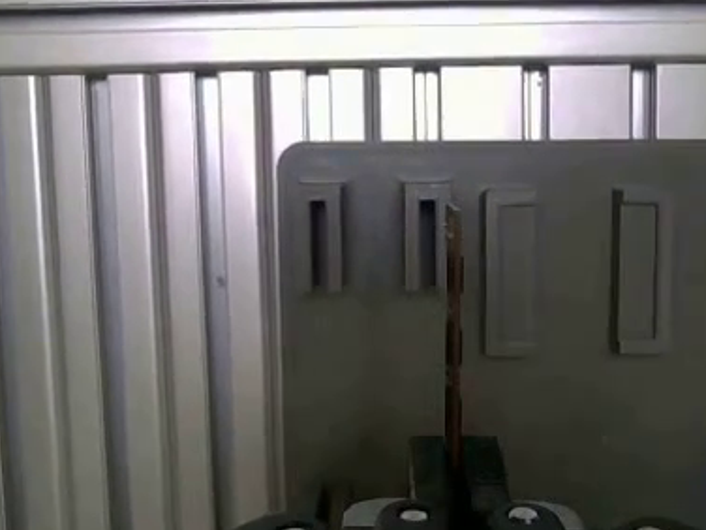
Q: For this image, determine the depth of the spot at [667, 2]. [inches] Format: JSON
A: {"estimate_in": 10.1}
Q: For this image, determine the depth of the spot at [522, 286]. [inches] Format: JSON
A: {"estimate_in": 10.1}
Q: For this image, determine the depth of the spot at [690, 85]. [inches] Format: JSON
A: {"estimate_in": 10.2}
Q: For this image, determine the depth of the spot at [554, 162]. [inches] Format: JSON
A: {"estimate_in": 10.1}
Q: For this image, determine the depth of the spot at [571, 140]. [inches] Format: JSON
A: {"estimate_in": 10.3}
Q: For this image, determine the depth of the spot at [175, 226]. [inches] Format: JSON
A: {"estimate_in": 10.8}
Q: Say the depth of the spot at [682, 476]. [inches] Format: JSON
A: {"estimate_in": 10.7}
